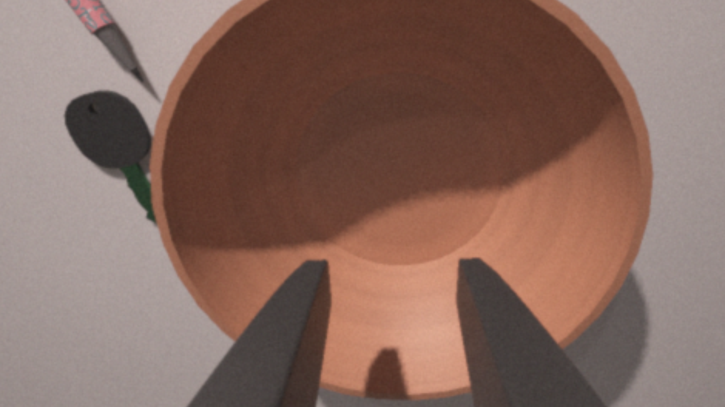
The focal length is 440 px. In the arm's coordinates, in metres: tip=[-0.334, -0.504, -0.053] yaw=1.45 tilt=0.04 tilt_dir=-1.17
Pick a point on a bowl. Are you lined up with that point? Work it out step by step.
Bowl: pixel (401, 159)
Spot straight below the gripper: (397, 206)
Offset right in the image ≈ 0.002 m
Offset up in the image ≈ 0.018 m
Image right, in the arm's axes = (cos(yaw), sin(yaw)) = (cos(1.45), sin(1.45)) = (0.121, 0.993)
Image up, in the arm's axes = (-sin(yaw), cos(yaw)) = (-0.993, 0.121)
Move = offset right * image right + offset up * image up = 0.002 * (0.121, 0.993) + 0.018 * (-0.993, 0.121) = (-0.018, 0.004) m
New position = tip + move = (-0.334, -0.504) + (-0.018, 0.004) = (-0.352, -0.500) m
Distance to move = sqrt((-0.018)^2 + 0.004^2) = 0.018 m
Lined up (within 0.02 m)? 0.018 < 0.02, so yes
